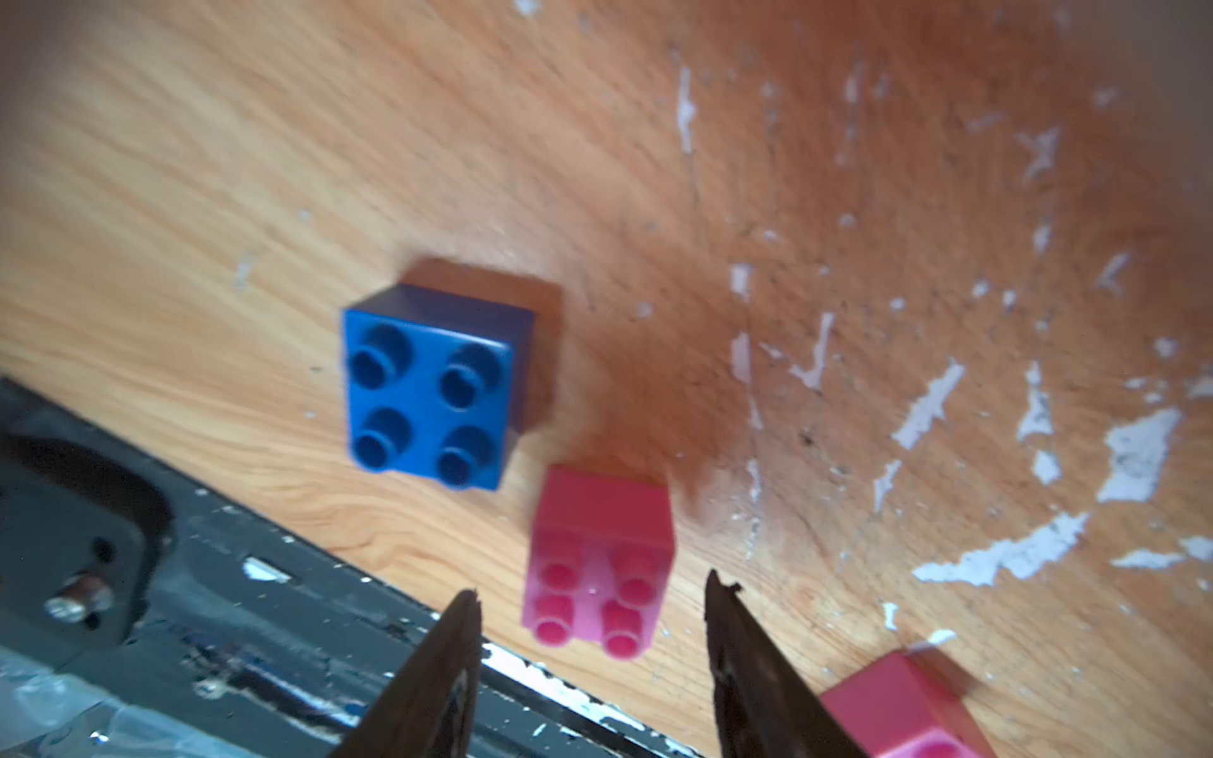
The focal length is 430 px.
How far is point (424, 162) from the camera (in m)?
0.083
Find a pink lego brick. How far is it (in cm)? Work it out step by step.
Location: (604, 522)
Edges: (531, 551), (667, 579)
Apparent span = √((667 - 531)² + (579 - 551)²) = 139 px
Real span ≈ 3.0 cm
Depth = focal length × real span / apparent span = 430 × 3.0 / 139 = 9.3 cm
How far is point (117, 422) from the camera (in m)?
0.114
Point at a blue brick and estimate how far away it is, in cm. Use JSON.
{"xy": [436, 348], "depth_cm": 7.9}
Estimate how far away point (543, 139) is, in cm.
8.0
